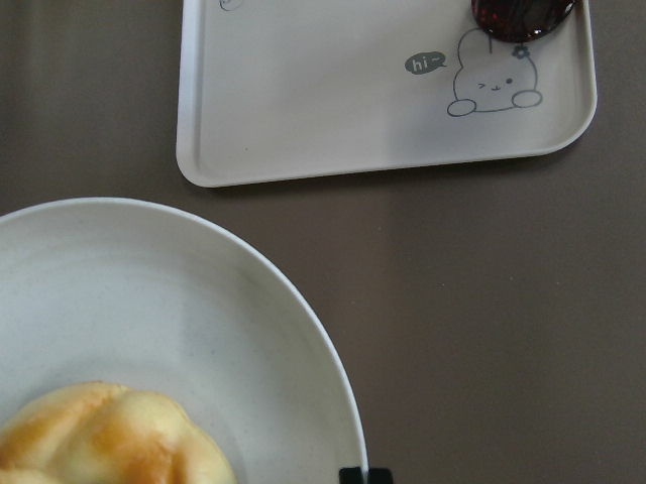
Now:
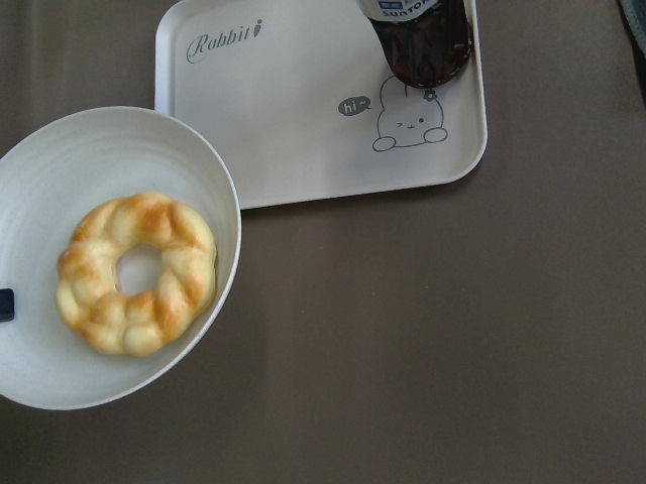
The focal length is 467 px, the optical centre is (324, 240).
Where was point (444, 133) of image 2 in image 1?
[538, 97]
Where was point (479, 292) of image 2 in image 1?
[578, 288]
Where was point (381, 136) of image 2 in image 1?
[458, 99]
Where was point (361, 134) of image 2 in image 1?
[433, 96]
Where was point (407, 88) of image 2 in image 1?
[492, 43]
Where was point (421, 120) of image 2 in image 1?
[509, 81]
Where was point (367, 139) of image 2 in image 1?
[441, 102]
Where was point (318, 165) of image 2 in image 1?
[377, 131]
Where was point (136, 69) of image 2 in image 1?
[159, 16]
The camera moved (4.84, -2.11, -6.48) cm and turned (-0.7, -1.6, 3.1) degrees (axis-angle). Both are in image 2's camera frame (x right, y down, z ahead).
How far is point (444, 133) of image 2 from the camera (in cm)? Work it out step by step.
Same point in image 1: (538, 97)
Lens distortion: small
Corrected for the turn = (538, 97) rotated by (0.7, 1.6, -3.1) degrees = (546, 77)
Disparity in x = 546 - 444 = 102 px
Pixels from centre = 546 - 324 = 222 px
Depth = (focal length · move right - pixels from centre · move ahead) / disparity = (467 · 4.84 - 222 · (-6.48)) / 102 = (2260.28 - (-1438.56)) / 102 = 3698.84 / 102 = 36.3 cm
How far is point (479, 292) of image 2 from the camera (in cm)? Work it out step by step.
Same point in image 1: (578, 288)
Lens distortion: small
Corrected for the turn = (578, 288) rotated by (0.7, 1.6, -3.1) degrees = (597, 269)
Disparity in x = 597 - 479 = 118 px
Pixels from centre = 597 - 324 = 273 px
Depth = (focal length · move right - pixels from centre · move ahead) / disparity = (467 · 4.84 - 273 · (-6.48)) / 118 = (2260.28 - (-1769.04)) / 118 = 4029.32 / 118 = 34.1 cm
